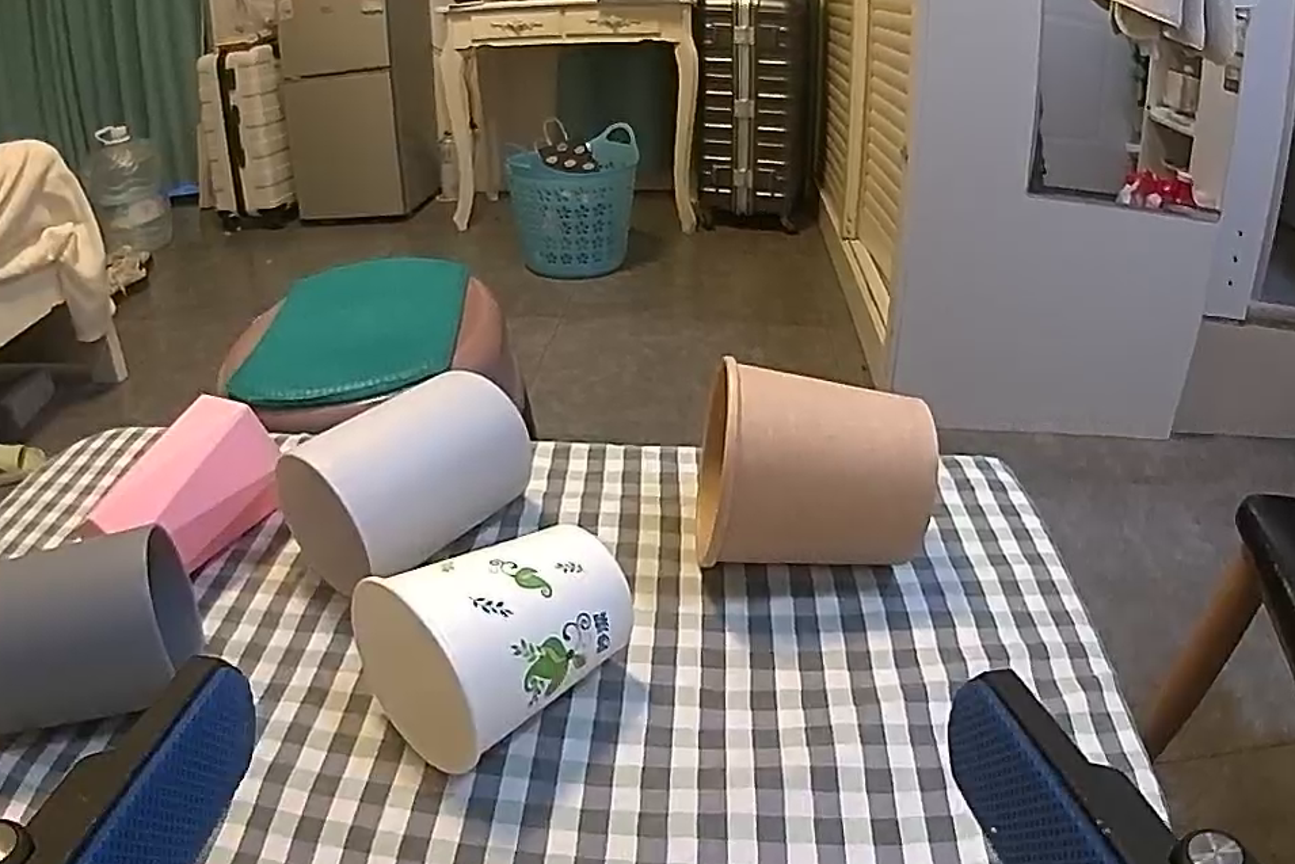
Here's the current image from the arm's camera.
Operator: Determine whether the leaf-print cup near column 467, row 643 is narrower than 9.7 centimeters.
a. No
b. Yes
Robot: b
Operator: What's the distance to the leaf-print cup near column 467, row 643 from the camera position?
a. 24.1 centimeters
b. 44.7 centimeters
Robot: a
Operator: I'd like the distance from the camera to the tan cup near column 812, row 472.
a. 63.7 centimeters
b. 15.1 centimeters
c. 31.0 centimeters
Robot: c
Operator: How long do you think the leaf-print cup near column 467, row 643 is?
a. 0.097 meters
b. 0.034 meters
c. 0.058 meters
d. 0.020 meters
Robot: a
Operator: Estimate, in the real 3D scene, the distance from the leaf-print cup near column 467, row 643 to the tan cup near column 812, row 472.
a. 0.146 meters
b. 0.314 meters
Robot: a
